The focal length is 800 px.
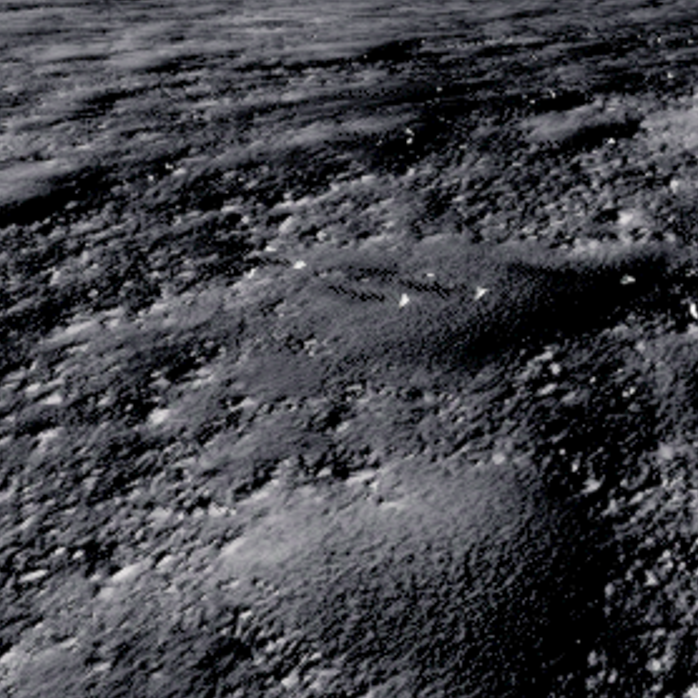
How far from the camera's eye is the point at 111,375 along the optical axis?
2.96 m

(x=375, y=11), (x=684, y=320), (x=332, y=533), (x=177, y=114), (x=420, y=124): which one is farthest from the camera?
(x=375, y=11)

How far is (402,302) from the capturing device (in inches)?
125

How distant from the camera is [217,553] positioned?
2020 mm

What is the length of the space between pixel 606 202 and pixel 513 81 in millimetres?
3251

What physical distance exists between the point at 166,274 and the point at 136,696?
2.40 m

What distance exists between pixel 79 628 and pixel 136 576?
0.64 feet

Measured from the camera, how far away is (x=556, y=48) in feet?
29.1

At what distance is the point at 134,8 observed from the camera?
494 inches

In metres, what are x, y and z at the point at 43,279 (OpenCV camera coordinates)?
(-1.35, -0.27, 3.86)

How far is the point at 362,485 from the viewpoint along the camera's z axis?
222 centimetres

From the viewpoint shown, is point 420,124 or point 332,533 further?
point 420,124

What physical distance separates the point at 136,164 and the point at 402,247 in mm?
2381

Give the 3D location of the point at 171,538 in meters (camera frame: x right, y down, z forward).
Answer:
(-0.46, 0.50, 2.09)

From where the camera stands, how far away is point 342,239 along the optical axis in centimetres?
395

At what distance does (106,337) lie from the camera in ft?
10.6

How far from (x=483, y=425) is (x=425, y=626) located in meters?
0.84

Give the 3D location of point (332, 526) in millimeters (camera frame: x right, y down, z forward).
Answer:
(-42, 470, 2074)

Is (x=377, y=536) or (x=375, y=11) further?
(x=375, y=11)

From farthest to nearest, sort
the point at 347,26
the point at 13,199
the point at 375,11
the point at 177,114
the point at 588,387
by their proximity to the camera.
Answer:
the point at 375,11 → the point at 347,26 → the point at 177,114 → the point at 13,199 → the point at 588,387

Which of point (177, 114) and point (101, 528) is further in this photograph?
point (177, 114)

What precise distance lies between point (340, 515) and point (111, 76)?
22.8 feet

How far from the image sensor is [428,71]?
26.5ft
